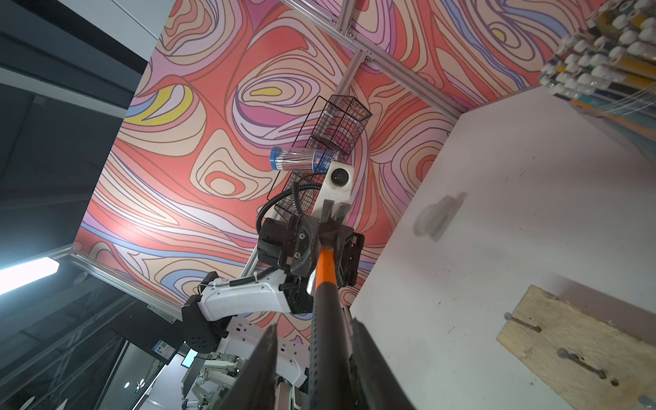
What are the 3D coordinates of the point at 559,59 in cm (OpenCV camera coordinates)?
(22.5, -12.5, 21.2)

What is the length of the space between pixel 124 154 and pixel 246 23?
52.9 cm

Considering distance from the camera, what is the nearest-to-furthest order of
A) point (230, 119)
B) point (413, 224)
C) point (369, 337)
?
point (369, 337)
point (413, 224)
point (230, 119)

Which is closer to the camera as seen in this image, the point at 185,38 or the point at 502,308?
the point at 502,308

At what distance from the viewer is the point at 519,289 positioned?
33.5cm

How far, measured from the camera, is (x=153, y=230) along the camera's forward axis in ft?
2.44

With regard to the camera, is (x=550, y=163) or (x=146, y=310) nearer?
(x=550, y=163)

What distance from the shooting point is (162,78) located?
690mm

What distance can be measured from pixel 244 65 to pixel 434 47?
1.771ft

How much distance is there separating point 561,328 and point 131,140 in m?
0.99

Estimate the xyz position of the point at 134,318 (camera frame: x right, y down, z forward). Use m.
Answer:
(-0.610, 0.356, 0.768)

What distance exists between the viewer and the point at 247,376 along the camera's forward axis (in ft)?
0.20

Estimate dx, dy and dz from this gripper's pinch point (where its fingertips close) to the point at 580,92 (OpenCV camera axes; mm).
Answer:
(230, -142, 106)

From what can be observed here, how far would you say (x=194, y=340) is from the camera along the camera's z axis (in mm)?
440

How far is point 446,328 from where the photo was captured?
16.33 inches

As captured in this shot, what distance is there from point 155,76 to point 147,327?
762mm

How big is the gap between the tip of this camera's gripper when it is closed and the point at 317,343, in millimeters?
18

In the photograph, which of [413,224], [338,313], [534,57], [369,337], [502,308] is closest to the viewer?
[369,337]

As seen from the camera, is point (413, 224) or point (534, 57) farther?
point (413, 224)

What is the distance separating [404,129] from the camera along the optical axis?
0.77m

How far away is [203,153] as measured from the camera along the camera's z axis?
72.5cm

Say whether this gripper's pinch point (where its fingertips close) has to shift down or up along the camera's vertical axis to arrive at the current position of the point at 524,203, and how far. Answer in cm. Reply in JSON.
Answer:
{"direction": "up", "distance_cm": 5.3}

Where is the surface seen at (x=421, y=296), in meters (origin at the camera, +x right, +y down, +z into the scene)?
(0.233, 0.190, 0.512)

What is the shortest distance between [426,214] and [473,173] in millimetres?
139

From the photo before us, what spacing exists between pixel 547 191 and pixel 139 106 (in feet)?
3.27

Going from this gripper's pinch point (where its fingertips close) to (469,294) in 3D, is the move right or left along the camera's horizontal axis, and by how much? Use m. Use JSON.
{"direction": "right", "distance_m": 0.269}

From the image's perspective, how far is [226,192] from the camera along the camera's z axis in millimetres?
746
